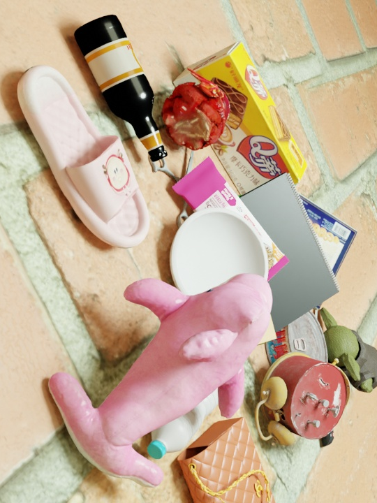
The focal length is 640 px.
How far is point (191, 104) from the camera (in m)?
0.866
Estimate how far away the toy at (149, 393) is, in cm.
65.0
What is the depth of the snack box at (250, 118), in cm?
101.3
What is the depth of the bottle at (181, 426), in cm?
74.3
